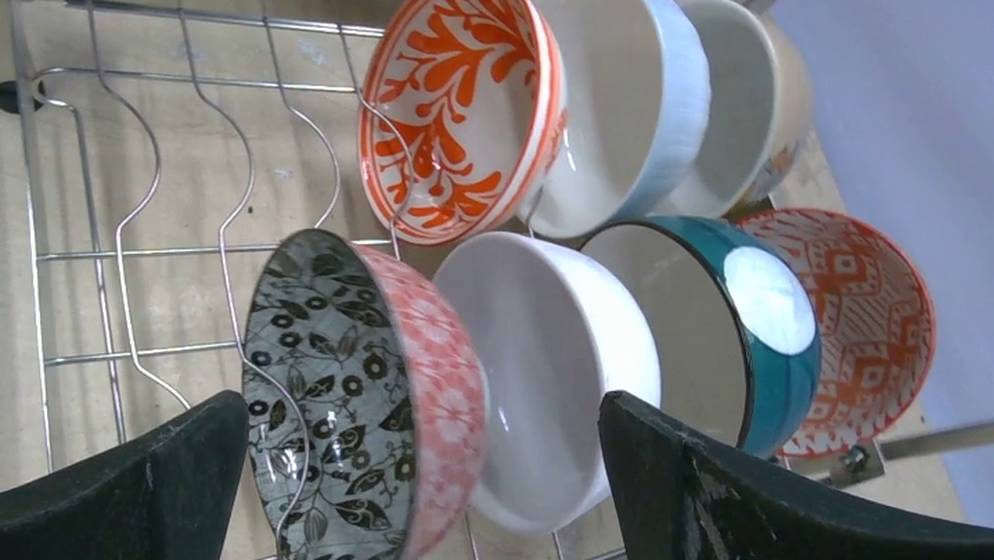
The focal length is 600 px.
Operator check: the orange-and-white bowl seen at (464,79) left or right of TCP? Tell me briefly. Right, that's it.
gripper to the plain white bowl seen at (550,315): go left or go right? Tell me briefly. My answer: right.
How far ahead of your fingertips is the orange-and-white bowl seen at (464,79), counting only the way the gripper faces? Measure in cm. Tell me briefly. Approximately 20.2 cm.
How much does the wrist need to advance for the fingertips to be even with the plain white bowl seen at (550,315)? Measure in cm. Tell me briefly. Close to 5.3 cm.
